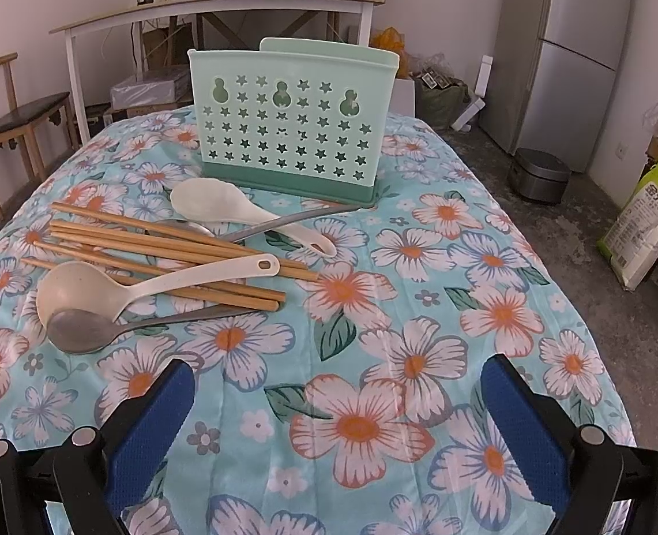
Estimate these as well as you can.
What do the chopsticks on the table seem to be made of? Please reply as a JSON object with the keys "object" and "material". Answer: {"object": "chopsticks", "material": "wood or bamboo"}
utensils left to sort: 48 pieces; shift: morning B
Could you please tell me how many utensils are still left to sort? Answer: There are 48 pieces left to sort.
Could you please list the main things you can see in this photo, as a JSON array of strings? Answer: ["light green perforated basket", "white spoons", "metal spoons", "wooden chopsticks", "floral tablecloth", "refrigerator", "wooden chair", "white-framed table", "dark rounded appliance on the floor", "gripper fingers with blue pads"]
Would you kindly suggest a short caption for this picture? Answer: Utensils and a basket on a floral tablecloth
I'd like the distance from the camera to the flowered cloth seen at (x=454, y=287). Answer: 26.1 centimetres
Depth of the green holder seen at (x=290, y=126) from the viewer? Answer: 29.6 centimetres
